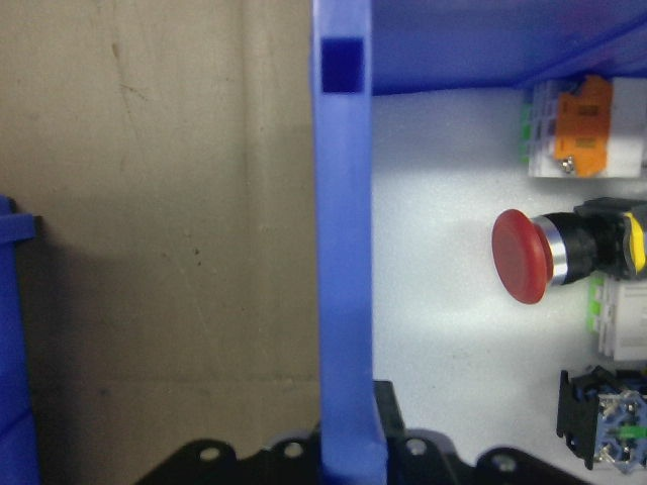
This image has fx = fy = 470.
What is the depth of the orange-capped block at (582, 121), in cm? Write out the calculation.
True size ≈ 4.2 cm
Endpoints: (579, 176), (586, 77)
Apparent size = √((586 − 579)² + (176 − 77)²) = 99 px
Distance = focal length × true size / apparent size = 470 × 4.2 / 99 = 19.9 cm
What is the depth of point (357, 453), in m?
0.100
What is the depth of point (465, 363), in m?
0.252
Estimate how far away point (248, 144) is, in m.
0.248
